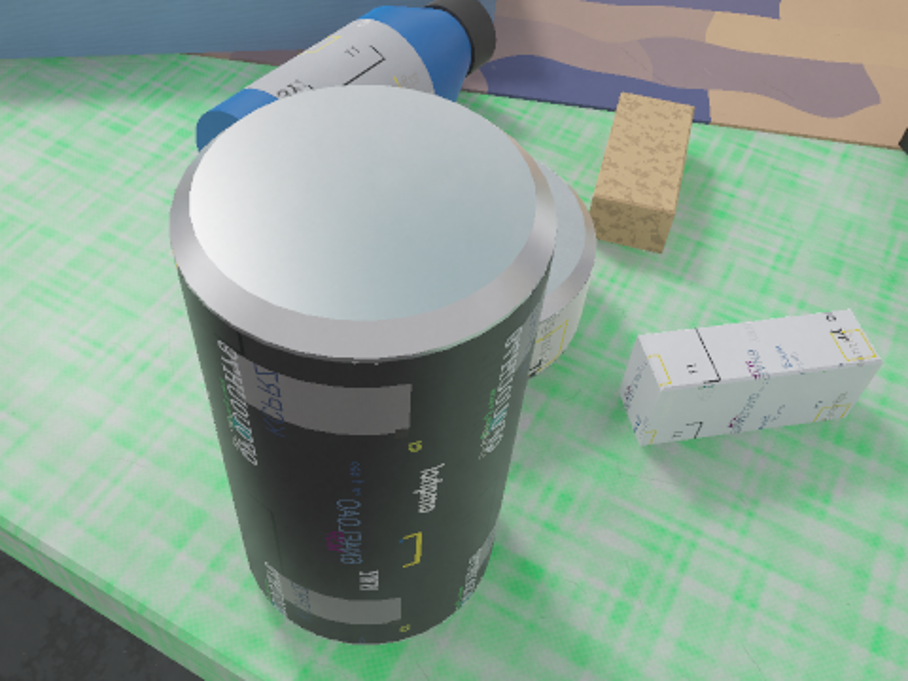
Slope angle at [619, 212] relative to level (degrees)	89 deg
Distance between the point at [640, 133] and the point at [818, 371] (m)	0.114 metres
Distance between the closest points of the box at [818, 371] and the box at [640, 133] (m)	0.053 metres
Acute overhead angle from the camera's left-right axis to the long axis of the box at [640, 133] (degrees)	75 deg
